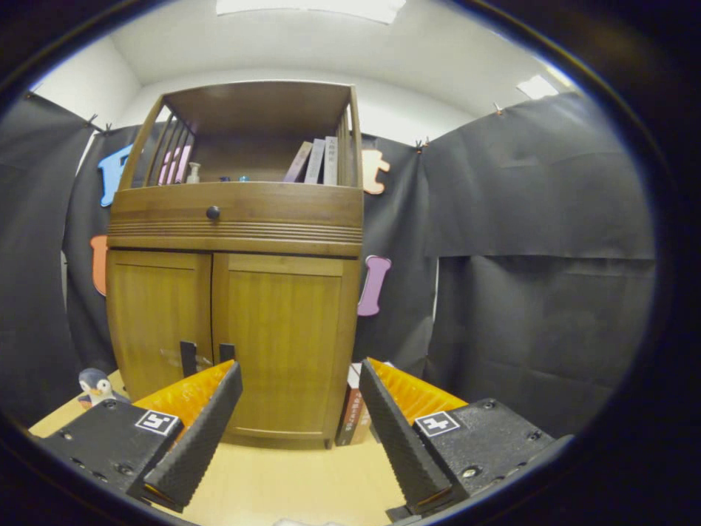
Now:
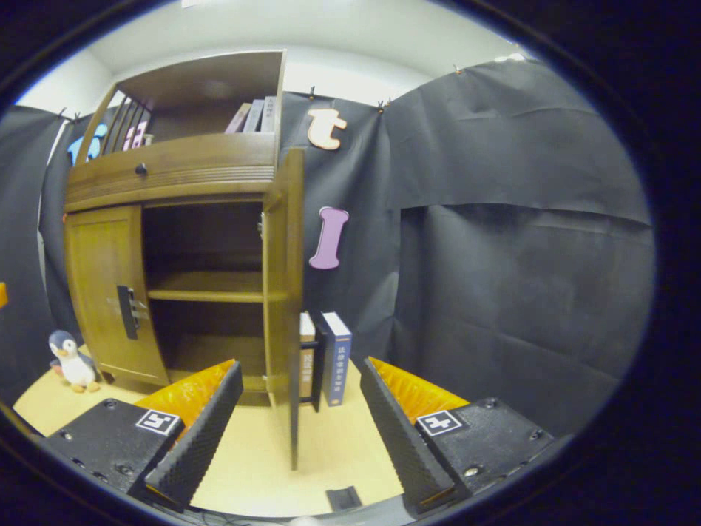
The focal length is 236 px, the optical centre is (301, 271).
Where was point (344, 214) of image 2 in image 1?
[387, 263]
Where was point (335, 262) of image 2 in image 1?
[376, 309]
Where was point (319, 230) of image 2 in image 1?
[365, 278]
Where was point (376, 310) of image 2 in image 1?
[410, 353]
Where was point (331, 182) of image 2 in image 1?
[376, 229]
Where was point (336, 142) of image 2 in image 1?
[381, 186]
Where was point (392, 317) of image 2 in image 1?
[425, 359]
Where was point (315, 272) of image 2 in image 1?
[357, 317]
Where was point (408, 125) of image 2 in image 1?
[449, 170]
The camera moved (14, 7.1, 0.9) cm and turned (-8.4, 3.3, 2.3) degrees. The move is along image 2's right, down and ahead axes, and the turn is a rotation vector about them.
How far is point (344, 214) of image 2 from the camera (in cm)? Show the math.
Same point in image 1: (387, 263)
Lens distortion: too large to triangulate
Depth ≈ 105.0 cm
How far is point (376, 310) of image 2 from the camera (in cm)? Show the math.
Same point in image 1: (410, 353)
Lens distortion: too large to triangulate
Depth ≈ 117.3 cm
